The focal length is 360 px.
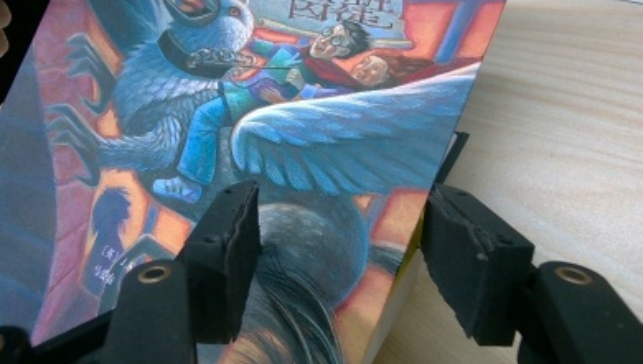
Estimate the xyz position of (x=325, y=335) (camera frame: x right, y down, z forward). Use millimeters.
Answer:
(1, 36, 84)

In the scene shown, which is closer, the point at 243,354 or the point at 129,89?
the point at 243,354

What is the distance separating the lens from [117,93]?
14.8 cm

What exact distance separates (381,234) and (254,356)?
4.4cm

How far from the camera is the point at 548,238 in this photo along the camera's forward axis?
0.148 metres

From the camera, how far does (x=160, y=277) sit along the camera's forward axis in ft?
0.208

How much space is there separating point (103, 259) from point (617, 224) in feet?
0.632

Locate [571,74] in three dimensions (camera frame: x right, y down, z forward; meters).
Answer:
(0.122, -0.053, 0.179)

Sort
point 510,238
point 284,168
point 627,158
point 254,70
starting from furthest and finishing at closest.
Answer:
point 627,158 → point 254,70 → point 284,168 → point 510,238

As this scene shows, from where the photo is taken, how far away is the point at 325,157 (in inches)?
4.03

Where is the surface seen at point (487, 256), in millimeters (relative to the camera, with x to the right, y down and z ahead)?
(32, 14, 69)

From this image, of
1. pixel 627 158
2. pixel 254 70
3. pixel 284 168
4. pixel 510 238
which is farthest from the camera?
pixel 627 158

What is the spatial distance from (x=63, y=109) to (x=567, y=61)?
0.240 meters

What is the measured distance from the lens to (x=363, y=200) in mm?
95

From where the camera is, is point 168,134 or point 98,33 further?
point 98,33

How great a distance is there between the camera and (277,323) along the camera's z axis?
8.8 centimetres

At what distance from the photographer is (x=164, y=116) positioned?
13.8 cm

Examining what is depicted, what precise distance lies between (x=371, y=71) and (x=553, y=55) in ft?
0.438

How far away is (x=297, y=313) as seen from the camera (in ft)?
0.286

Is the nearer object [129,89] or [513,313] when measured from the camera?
[513,313]

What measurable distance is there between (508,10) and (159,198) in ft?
0.704

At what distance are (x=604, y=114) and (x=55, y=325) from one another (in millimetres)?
235

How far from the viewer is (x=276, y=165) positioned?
109 millimetres
